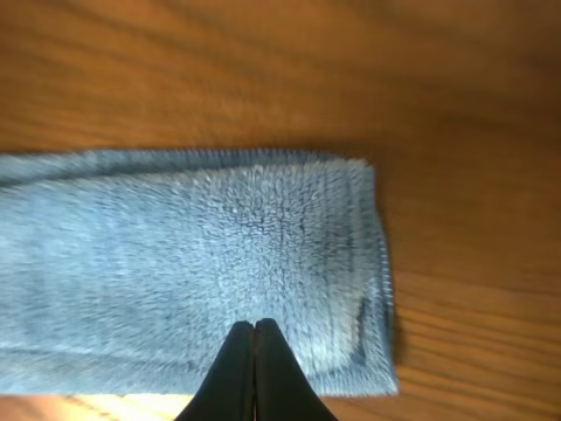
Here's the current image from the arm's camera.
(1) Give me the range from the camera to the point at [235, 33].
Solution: approx. 16.7 centimeters
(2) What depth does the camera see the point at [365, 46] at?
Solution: approx. 16.5 centimeters
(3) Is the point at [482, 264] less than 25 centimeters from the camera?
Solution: yes
